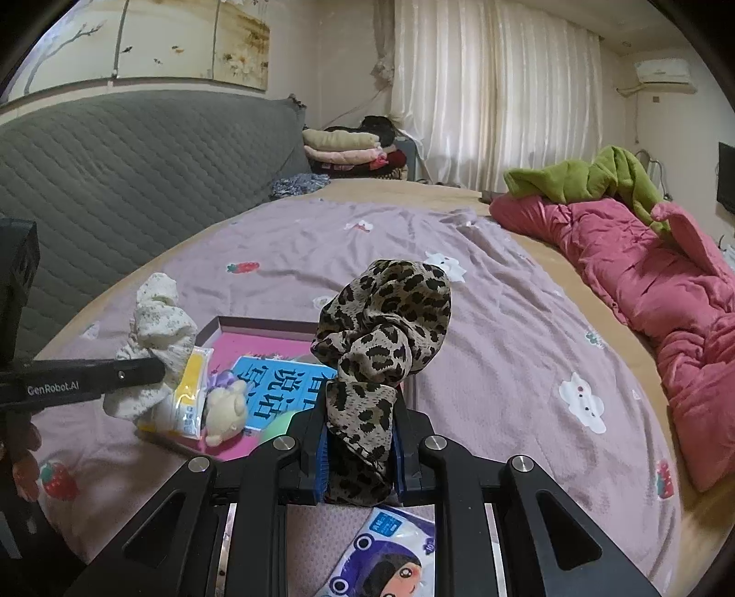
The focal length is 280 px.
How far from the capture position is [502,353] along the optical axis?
362 millimetres

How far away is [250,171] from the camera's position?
110.7cm

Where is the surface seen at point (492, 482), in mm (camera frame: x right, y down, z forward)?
(35, 46, 62)

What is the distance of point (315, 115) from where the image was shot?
6.994ft

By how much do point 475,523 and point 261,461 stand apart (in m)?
0.056

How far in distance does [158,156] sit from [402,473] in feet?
3.321

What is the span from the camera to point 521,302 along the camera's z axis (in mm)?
471

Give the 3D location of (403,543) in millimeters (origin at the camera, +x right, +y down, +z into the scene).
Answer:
(30, 169, 158)

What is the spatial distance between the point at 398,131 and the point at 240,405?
278.6 centimetres

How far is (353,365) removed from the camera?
0.100 m

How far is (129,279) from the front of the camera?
550mm

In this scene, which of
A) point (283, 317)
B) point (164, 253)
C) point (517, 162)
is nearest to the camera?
point (283, 317)

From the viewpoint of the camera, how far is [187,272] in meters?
0.569

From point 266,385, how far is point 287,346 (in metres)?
0.081

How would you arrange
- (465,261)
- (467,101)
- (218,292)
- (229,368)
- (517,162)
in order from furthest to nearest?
(517,162) → (467,101) → (465,261) → (218,292) → (229,368)

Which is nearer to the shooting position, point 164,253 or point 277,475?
point 277,475

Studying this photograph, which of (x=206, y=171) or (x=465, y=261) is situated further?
(x=206, y=171)

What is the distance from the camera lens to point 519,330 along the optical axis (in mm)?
405

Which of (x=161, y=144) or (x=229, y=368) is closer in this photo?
(x=229, y=368)

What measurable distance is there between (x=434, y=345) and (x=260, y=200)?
1334 mm

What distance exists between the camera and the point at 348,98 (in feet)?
7.068

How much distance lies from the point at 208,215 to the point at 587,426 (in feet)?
3.872

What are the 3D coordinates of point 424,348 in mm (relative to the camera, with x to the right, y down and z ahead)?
(24, 13, 109)
